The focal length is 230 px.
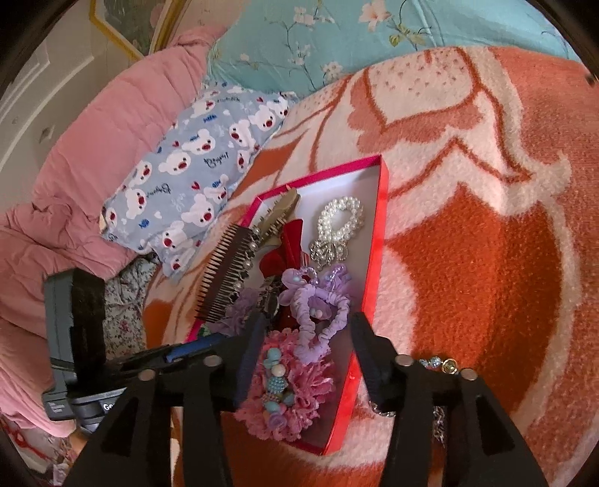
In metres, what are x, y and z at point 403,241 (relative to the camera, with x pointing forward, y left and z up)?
(0.192, -0.089, 0.014)

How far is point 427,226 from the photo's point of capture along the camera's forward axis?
0.18 meters

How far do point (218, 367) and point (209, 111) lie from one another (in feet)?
1.88

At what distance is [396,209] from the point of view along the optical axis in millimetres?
216

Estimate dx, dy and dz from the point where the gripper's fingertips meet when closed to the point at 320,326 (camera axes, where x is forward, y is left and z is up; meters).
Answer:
(0.036, -0.011, -0.014)

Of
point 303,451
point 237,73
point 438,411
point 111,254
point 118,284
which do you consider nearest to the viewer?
point 438,411

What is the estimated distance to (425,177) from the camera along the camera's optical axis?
214 mm

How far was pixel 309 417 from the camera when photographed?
123 mm

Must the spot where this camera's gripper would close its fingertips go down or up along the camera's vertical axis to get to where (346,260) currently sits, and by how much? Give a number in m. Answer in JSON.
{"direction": "up", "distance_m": 0.034}

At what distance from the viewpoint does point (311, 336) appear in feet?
0.46

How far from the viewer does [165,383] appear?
0.07 meters

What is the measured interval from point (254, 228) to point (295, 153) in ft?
0.74

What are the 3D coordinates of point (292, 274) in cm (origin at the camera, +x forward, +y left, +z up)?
(18.7, 0.9, -1.4)

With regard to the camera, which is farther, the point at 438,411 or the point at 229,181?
the point at 229,181

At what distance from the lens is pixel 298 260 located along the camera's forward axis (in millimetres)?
230

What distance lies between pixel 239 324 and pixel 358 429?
0.14 metres

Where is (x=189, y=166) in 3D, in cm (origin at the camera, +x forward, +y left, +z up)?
(42.4, 24.4, 19.5)

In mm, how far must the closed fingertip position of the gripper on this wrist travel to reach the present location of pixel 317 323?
42

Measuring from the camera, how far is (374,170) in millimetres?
245

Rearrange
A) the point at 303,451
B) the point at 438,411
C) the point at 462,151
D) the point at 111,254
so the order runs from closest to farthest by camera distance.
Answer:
the point at 438,411
the point at 303,451
the point at 462,151
the point at 111,254

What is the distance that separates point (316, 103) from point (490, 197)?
1.386 ft

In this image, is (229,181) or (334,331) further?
(229,181)

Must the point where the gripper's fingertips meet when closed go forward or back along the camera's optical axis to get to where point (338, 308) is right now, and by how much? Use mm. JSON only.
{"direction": "forward", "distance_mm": 35}

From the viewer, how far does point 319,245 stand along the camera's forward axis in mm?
239

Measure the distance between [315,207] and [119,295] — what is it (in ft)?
2.12

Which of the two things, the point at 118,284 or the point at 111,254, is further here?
the point at 118,284

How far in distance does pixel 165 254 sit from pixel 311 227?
368mm
